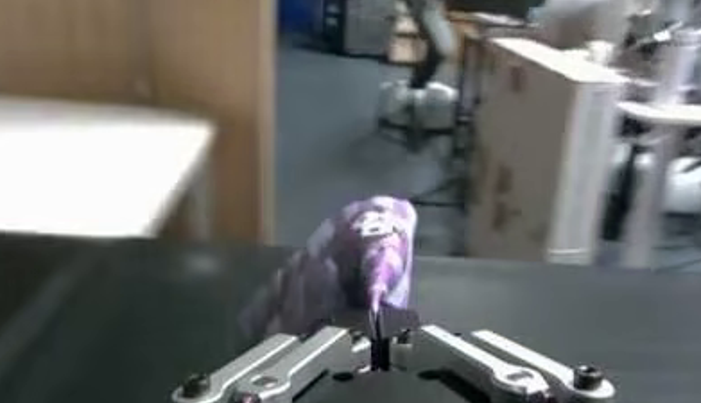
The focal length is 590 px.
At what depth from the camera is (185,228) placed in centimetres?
126.0

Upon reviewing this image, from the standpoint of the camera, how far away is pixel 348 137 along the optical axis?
373.6 centimetres

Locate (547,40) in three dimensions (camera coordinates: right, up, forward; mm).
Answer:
(921, 753, 2716)

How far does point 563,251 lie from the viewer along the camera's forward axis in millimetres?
1451

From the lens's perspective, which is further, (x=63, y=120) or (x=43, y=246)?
(x=63, y=120)

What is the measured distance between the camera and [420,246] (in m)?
2.40

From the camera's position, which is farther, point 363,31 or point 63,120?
point 363,31

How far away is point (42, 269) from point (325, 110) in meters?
3.75

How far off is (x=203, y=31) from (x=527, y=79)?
87.4 centimetres

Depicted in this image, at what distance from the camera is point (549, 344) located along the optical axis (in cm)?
54.8

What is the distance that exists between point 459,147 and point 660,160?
80.33 inches

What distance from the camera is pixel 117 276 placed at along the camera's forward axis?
605mm

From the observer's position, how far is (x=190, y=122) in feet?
3.78

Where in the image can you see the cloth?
[354, 262]

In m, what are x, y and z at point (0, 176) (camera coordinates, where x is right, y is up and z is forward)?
(-0.500, 0.036, 0.838)

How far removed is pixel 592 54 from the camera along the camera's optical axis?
182.1 cm

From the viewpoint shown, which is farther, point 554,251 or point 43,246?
point 554,251

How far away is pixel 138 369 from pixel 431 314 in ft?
0.89
